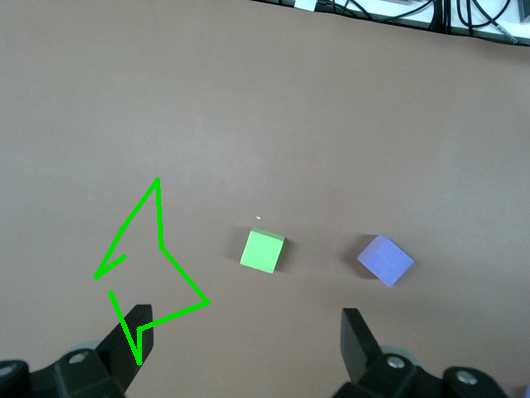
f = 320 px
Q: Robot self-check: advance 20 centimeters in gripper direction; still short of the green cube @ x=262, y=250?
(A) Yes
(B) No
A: A
